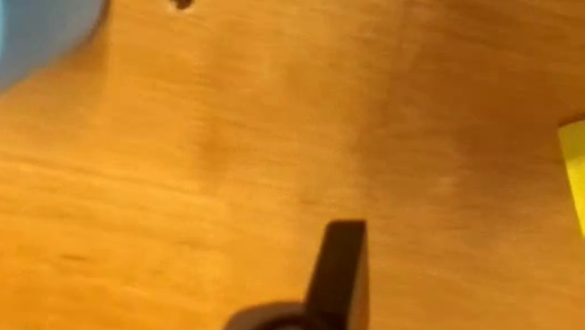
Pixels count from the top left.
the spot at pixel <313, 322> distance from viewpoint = 11.8 cm
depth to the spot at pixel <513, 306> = 29.5 cm
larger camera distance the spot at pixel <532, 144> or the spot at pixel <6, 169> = The spot at pixel <6, 169>
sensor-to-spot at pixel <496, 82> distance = 27.7 cm
